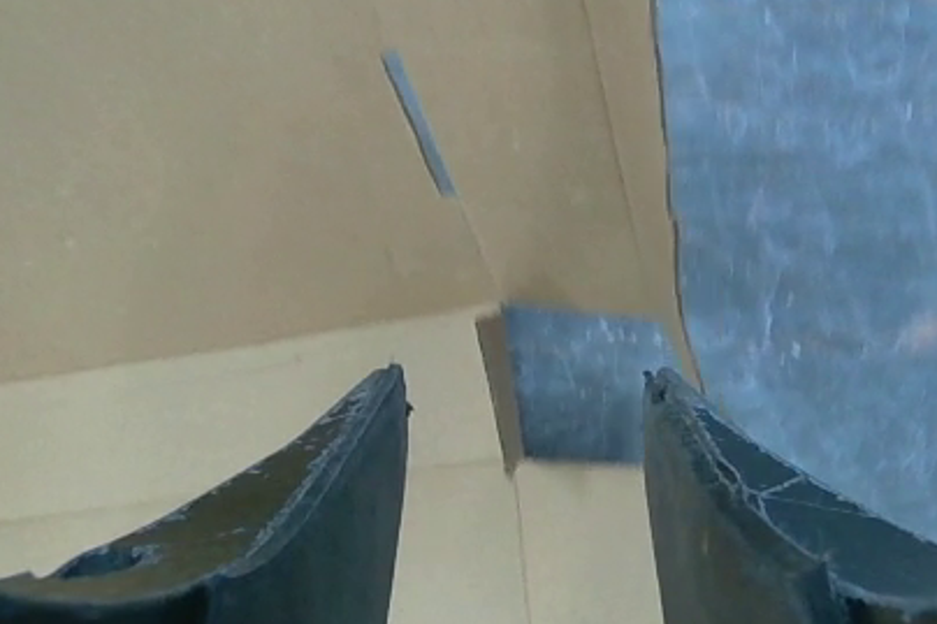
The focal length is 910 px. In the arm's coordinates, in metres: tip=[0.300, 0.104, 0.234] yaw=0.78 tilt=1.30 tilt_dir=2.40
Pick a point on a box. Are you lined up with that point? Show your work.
Box: pixel (200, 121)
Going straight down, the gripper lands at: (620, 559)
Gap right in the picture ≈ -0.112 m
Gap up in the picture ≈ 0.113 m
Picture right, in the arm's axes = (cos(yaw), sin(yaw)) = (cos(0.78), sin(0.78)) = (0.711, 0.703)
Picture up, in the arm's axes = (-sin(yaw), cos(yaw)) = (-0.703, 0.711)
Move = gap right * picture right + gap up * picture up = -0.112 * (0.711, 0.703) + 0.113 * (-0.703, 0.711) = (-0.159, 0.002) m
Target = tip + move = (0.300, 0.104) + (-0.159, 0.002) = (0.141, 0.106) m
Distance to move = sqrt((-0.159)^2 + 0.002^2) = 0.159 m
Lined up (within 0.02 m)? 0.159 >= 0.02, so no
